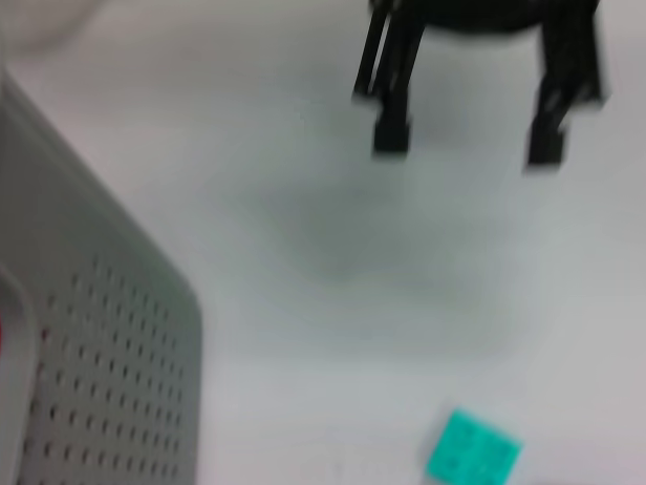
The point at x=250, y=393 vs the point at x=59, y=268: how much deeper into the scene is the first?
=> Roughly 4.8 inches.
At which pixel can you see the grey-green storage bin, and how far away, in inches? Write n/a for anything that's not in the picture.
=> x=94, y=393, 7.8 inches
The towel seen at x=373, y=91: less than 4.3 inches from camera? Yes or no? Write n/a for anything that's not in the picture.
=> n/a
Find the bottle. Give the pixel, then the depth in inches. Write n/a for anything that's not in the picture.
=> n/a
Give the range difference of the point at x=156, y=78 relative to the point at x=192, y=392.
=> Roughly 4.8 inches.
